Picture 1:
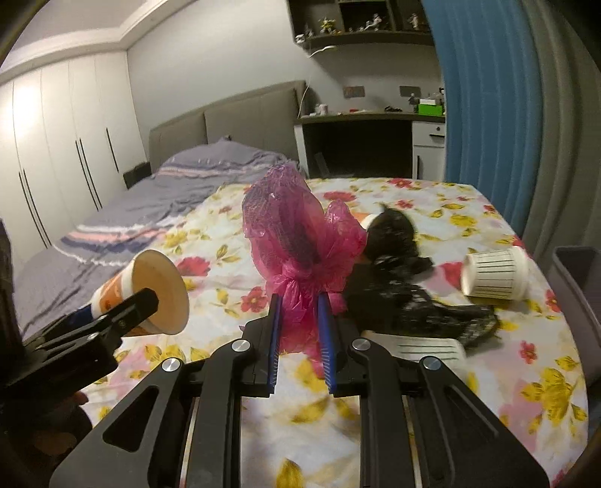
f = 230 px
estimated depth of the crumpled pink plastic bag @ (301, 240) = 0.11m
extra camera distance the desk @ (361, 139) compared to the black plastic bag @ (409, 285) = 1.22m
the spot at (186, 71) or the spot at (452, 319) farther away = the spot at (186, 71)
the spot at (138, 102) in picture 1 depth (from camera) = 1.97m
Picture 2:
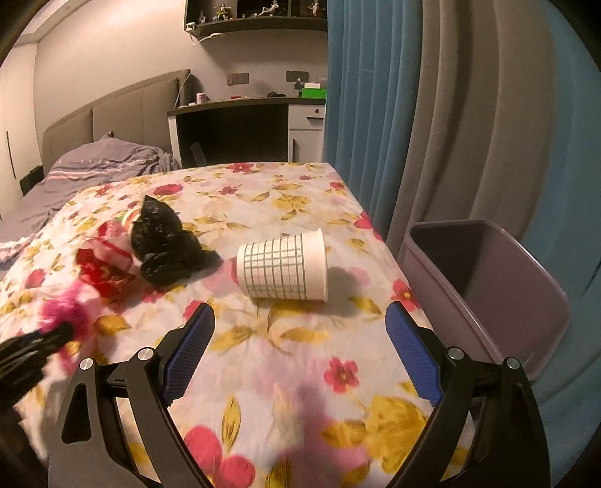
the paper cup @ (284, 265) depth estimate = 0.19m
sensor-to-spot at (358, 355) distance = 0.18m
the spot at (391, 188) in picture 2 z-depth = 0.53m
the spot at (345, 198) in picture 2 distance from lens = 0.41m
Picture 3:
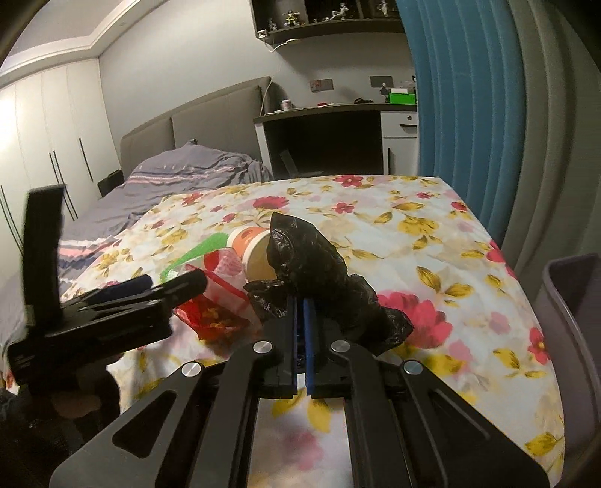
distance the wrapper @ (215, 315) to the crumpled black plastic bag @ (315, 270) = 0.12m
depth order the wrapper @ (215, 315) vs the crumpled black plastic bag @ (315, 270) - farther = the wrapper
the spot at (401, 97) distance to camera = 1.19m
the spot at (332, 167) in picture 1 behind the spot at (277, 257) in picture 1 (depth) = 1.57m
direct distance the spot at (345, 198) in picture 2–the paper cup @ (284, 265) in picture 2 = 0.26m
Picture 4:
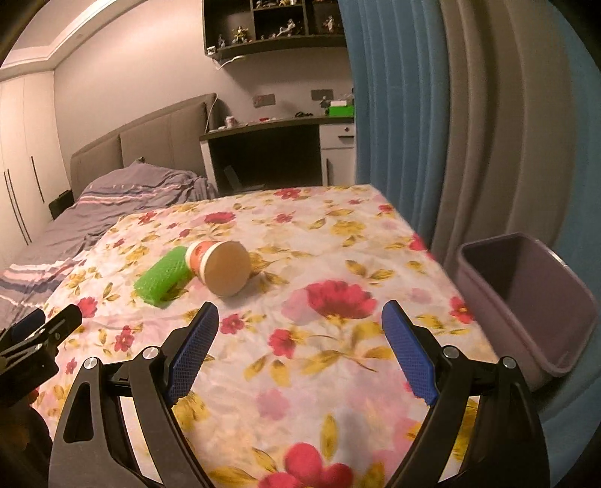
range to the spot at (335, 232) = 0.41m
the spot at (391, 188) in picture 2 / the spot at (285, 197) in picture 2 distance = 0.28m
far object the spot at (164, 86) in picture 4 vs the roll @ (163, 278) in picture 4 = the spot at (164, 86) in picture 4
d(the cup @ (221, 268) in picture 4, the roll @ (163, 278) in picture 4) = 0.10m
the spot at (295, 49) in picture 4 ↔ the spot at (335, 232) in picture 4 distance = 1.80m
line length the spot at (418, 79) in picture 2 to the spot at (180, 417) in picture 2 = 0.63m
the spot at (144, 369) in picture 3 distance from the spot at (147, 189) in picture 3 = 1.63m
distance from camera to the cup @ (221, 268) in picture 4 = 0.28m
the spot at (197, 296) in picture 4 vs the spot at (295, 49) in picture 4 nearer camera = the spot at (197, 296) in picture 4
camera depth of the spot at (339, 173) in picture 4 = 1.36m
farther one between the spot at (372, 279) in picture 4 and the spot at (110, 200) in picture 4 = the spot at (110, 200) in picture 4
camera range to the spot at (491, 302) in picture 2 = 0.30m
